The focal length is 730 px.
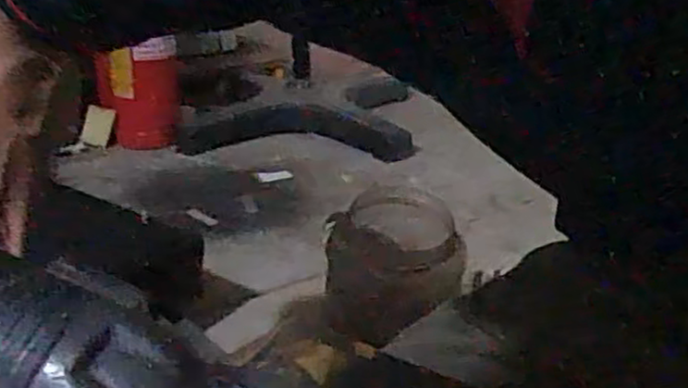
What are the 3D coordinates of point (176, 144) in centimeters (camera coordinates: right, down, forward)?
(-32.4, -9.5, 141.1)

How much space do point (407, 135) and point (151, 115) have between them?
1.684 feet

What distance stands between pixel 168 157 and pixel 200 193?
0.148 m

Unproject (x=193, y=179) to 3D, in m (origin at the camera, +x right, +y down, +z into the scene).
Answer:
(-0.270, -0.027, 1.312)

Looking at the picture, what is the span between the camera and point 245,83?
1700 millimetres

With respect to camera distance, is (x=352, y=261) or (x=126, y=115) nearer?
(x=352, y=261)

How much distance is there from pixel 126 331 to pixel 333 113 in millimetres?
1338

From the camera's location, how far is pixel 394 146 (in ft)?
4.671

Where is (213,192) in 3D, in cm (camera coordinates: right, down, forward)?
(-22.9, -0.3, 128.2)

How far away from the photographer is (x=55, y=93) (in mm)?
414

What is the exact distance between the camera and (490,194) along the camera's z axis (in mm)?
1294

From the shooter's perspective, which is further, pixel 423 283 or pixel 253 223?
pixel 253 223

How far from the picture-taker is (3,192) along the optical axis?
1.176 feet

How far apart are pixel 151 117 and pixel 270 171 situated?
0.302 m

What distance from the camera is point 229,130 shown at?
1.473 metres

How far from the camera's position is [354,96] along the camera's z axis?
1538 mm

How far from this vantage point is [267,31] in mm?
1969

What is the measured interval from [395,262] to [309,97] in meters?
0.850

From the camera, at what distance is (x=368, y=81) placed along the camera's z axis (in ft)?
5.163

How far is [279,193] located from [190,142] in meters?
0.252

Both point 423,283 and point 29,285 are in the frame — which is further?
point 423,283

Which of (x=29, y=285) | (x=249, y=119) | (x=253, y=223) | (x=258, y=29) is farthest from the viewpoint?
(x=258, y=29)

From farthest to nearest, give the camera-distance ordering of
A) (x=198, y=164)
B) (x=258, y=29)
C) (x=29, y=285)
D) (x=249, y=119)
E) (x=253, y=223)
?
(x=258, y=29)
(x=249, y=119)
(x=198, y=164)
(x=253, y=223)
(x=29, y=285)
